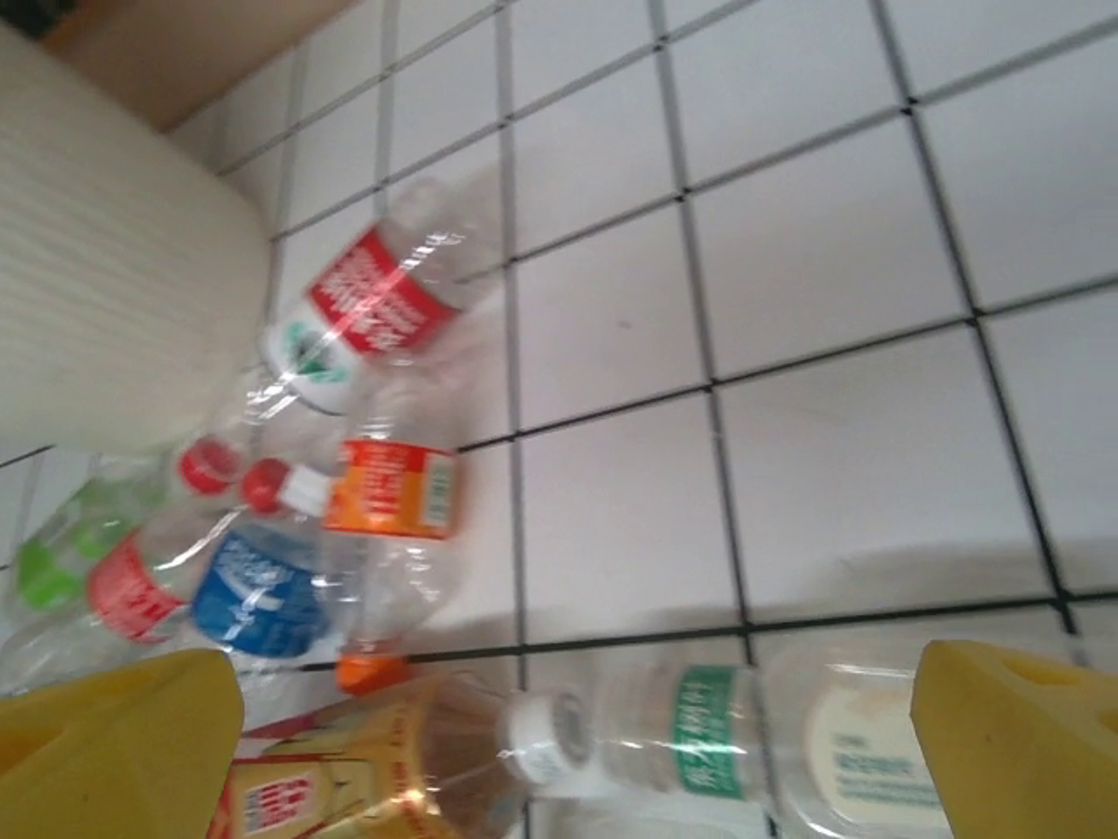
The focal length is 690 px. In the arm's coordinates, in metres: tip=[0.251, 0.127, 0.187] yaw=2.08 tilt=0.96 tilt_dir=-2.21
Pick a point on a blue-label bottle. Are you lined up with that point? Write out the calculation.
Blue-label bottle: pixel (262, 595)
Where the gripper would land if lowered straight down: (802, 689)
Gap right in the image: about -0.235 m
Gap up in the image: about 0.045 m
Image right, in the arm's axes = (cos(yaw), sin(yaw)) = (cos(2.08), sin(2.08)) = (-0.487, 0.873)
Image up, in the arm's axes = (-sin(yaw), cos(yaw)) = (-0.873, -0.487)
Move = gap right * image right + gap up * image up = -0.235 * (-0.487, 0.873) + 0.045 * (-0.873, -0.487) = (0.075, -0.227) m
New position = tip + move = (0.251, 0.127) + (0.075, -0.227) = (0.326, -0.100) m
Distance to move = sqrt(0.075^2 + (-0.227)^2) = 0.239 m
Lined up (within 0.02 m)? 0.239 >= 0.02, so no
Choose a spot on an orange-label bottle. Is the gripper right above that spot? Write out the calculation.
Orange-label bottle: pixel (393, 492)
Where the gripper would land if lowered straight down: (802, 689)
Gap right in the image: about -0.164 m
Gap up in the image: about 0.084 m
Image right, in the arm's axes = (cos(yaw), sin(yaw)) = (cos(2.08), sin(2.08)) = (-0.487, 0.873)
Image up, in the arm's axes = (-sin(yaw), cos(yaw)) = (-0.873, -0.487)
Move = gap right * image right + gap up * image up = -0.164 * (-0.487, 0.873) + 0.084 * (-0.873, -0.487) = (0.007, -0.184) m
New position = tip + move = (0.251, 0.127) + (0.007, -0.184) = (0.258, -0.057) m
Distance to move = sqrt(0.007^2 + (-0.184)^2) = 0.184 m
Lined up (within 0.02 m)? 0.184 >= 0.02, so no
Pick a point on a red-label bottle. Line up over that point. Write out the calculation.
Red-label bottle: pixel (376, 298)
Where the gripper would land if lowered straight down: (802, 689)
Gap right in the image: about -0.176 m
Gap up in the image: about 0.183 m
Image right, in the arm's axes = (cos(yaw), sin(yaw)) = (cos(2.08), sin(2.08)) = (-0.487, 0.873)
Image up, in the arm's axes = (-sin(yaw), cos(yaw)) = (-0.873, -0.487)
Move = gap right * image right + gap up * image up = -0.176 * (-0.487, 0.873) + 0.183 * (-0.873, -0.487) = (-0.074, -0.243) m
New position = tip + move = (0.251, 0.127) + (-0.074, -0.243) = (0.177, -0.116) m
Distance to move = sqrt((-0.074)^2 + (-0.243)^2) = 0.254 m
Lined up before moving (within 0.02 m)? 0.254 >= 0.02, so no
